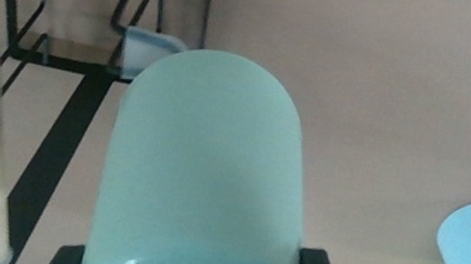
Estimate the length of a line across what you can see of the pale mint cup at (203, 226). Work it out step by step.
Real size ≈ 5.5 cm
Edge pixels: (93, 220), (302, 232)
Size in pixels = √((302 − 93)² + (232 − 220)²) = 209 px
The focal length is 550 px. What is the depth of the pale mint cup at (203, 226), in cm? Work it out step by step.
Depth = focal length × real size / size in pixels = 550 × 5.5 / 209 = 14.5 cm
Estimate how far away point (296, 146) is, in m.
0.17
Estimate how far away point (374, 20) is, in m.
0.34
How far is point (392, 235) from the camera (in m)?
0.44
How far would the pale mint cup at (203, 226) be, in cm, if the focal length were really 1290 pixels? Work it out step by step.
Depth = focal length × real size / size in pixels = 1290 × 5.5 / 209 = 33.9 cm
